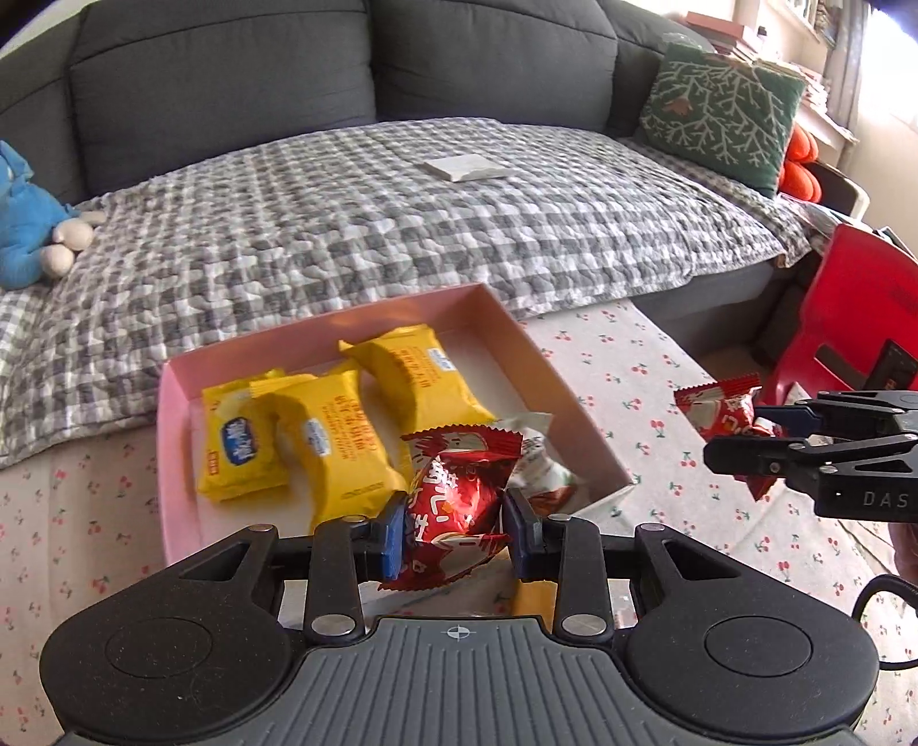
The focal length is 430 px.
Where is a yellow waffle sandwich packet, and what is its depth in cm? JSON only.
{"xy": [425, 392], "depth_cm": 24.7}
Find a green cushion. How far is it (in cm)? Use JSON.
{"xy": [718, 112], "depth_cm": 68.4}
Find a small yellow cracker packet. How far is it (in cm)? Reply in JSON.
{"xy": [240, 454], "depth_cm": 22.9}
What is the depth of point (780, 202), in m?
0.68
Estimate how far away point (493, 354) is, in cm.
33.6
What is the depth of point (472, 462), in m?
0.14
